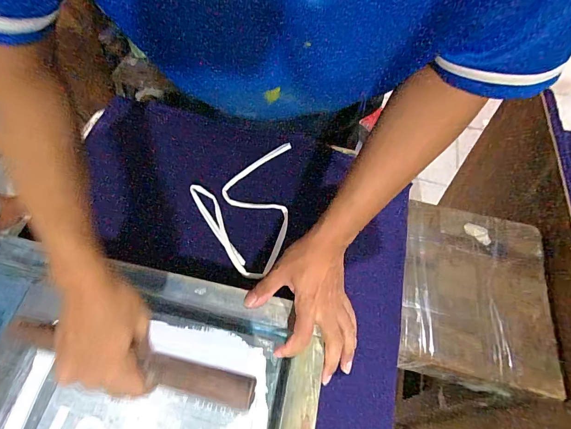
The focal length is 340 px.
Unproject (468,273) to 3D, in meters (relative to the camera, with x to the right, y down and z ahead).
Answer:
(0.298, 0.097, 0.592)

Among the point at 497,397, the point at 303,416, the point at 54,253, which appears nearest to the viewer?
the point at 54,253

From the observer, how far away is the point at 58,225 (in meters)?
0.290

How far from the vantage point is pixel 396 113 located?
39.2 centimetres

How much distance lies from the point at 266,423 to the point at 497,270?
1.463 ft

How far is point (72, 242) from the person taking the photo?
29.2 cm

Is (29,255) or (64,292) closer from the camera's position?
(64,292)

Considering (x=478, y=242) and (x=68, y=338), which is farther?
(x=478, y=242)

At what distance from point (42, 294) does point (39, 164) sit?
0.916ft

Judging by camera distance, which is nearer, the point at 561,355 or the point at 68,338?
the point at 68,338

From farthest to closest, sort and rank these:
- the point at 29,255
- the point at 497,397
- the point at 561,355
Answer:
the point at 497,397 → the point at 561,355 → the point at 29,255

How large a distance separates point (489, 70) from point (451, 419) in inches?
27.01

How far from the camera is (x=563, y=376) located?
1.691 feet

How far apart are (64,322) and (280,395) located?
271mm

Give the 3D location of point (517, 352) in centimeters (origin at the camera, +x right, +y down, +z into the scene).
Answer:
(33.4, 20.0, 53.1)

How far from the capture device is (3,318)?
44.0 cm

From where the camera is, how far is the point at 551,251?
1.984ft

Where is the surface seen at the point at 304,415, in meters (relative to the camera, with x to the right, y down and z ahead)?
(0.020, 0.230, 0.390)

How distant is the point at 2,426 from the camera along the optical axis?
381 millimetres

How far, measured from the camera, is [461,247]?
24.18 inches

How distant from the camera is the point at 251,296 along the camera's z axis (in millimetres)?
440

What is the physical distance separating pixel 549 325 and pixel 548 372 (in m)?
0.071

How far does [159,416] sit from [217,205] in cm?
30.7
